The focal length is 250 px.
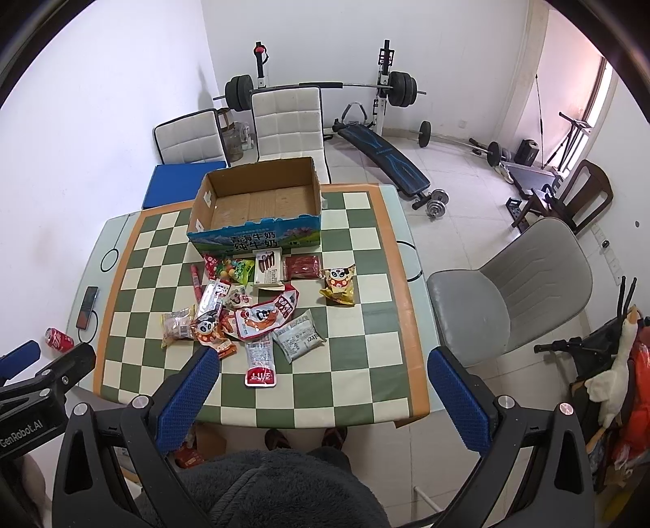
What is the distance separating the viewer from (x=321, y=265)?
2.069 feet

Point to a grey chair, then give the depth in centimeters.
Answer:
(512, 293), 82.0 centimeters

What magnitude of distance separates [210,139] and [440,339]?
1.48m

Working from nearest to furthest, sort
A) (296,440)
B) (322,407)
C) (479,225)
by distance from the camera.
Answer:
(322,407)
(296,440)
(479,225)

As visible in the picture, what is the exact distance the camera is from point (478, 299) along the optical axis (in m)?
0.87

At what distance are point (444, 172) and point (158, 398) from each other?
2.52 metres

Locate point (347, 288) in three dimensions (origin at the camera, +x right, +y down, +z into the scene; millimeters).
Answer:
(53, 27, 571)

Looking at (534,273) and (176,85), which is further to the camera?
(176,85)

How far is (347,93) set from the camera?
6.133ft

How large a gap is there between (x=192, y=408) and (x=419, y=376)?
0.50m

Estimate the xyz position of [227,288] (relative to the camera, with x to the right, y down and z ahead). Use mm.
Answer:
(-243, 29, 594)

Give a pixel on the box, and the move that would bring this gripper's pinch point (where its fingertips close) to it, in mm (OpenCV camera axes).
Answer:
(260, 207), offset (-196, -246, 597)

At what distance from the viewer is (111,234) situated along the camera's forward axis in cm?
72.1

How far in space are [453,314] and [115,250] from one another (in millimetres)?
1280

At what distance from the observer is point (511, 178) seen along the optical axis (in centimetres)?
200.3

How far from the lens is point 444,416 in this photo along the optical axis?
3.346ft

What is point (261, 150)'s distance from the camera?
54.67 inches

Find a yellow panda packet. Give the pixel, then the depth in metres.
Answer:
(339, 284), 0.565 metres

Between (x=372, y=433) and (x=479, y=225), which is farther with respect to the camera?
(x=479, y=225)

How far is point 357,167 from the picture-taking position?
2.01 meters
